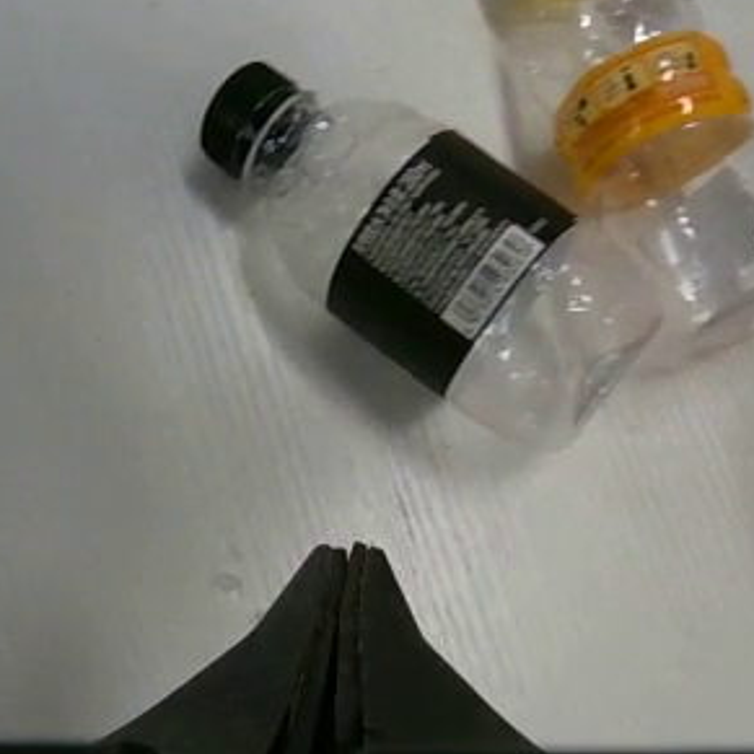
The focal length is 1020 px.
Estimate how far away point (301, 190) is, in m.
0.271
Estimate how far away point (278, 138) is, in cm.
27.8
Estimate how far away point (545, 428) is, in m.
0.271
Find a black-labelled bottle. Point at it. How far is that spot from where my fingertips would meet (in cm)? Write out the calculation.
Where the fingertips would meet: pixel (348, 574), depth ~ 14.9 cm
Black-labelled bottle: pixel (470, 275), depth ~ 25.1 cm
Forward = object depth - fingertip depth = 25.1 - 14.9 = 10.2 cm
Right of the fingertips ~ 2.6 cm
Down from the fingertips ~ -6.2 cm
Total distance = sqrt(forward**2 + right**2 + down**2) = sqrt(10.2**2 + 2.6**2 + (-6.2)**2) = 12.2 cm
